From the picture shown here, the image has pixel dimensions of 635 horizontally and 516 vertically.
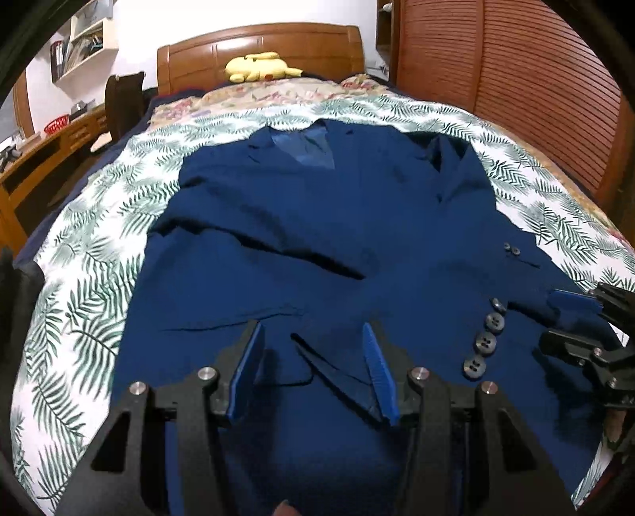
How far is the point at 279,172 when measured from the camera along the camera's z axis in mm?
300

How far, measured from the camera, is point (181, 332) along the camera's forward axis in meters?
0.144

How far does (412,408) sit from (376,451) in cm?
6.0

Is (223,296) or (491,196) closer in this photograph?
(223,296)

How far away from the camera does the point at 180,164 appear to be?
1.343 ft

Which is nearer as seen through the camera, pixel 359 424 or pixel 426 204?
pixel 359 424

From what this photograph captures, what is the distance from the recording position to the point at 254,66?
1095 millimetres

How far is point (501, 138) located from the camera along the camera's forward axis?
0.462 metres

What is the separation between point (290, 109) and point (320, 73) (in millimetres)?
1082

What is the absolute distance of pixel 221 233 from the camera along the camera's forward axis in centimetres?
21.6

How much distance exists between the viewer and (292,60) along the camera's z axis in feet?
4.076

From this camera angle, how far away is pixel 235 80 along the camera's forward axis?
3.610 ft

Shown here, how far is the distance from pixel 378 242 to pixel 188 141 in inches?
23.21

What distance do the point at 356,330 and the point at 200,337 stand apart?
100 mm

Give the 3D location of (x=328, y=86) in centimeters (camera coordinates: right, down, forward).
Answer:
(7.6, -100.4, 111.8)

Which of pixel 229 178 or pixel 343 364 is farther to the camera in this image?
pixel 229 178

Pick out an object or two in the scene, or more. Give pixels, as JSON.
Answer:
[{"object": "palm-print bedspread", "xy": [79, 278]}]

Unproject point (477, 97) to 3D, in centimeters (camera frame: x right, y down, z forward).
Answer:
(71.8, -73.8, 70.9)
